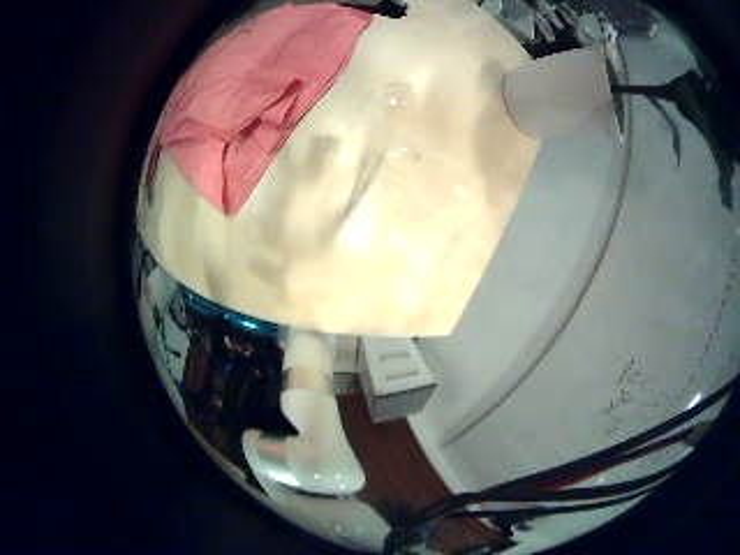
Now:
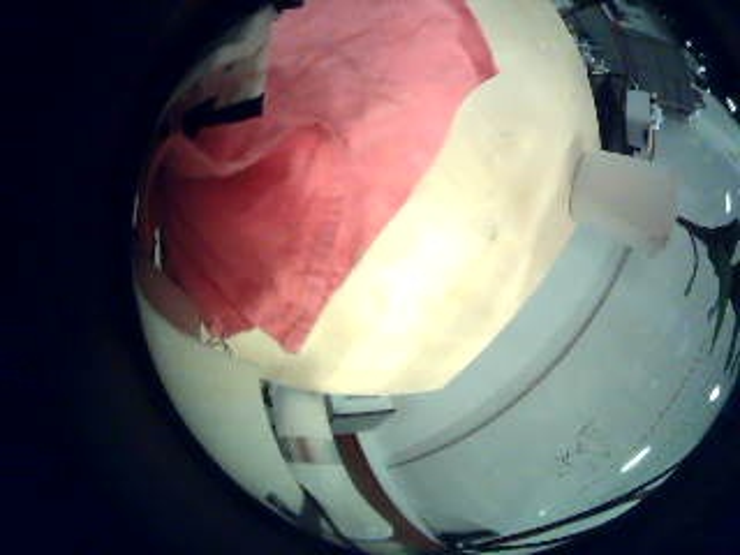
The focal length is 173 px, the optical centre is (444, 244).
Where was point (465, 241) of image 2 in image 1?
[391, 165]
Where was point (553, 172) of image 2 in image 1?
[468, 94]
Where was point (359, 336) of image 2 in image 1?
[333, 259]
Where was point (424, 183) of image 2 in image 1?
[341, 134]
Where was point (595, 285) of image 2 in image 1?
[600, 211]
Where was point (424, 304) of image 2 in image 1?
[376, 224]
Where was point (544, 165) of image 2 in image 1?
[451, 91]
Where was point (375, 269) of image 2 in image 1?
[327, 198]
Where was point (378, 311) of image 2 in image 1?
[339, 233]
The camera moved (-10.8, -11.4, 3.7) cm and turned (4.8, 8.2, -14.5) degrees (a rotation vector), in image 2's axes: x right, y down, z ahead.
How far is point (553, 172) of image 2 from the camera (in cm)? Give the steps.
Match in image 1: (468, 94)
Lens distortion: too large to triangulate
Depth by eye ≈ 23.8 cm
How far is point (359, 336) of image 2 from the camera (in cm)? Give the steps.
Match in image 1: (333, 259)
Lens distortion: too large to triangulate
Depth by eye ≈ 17.7 cm
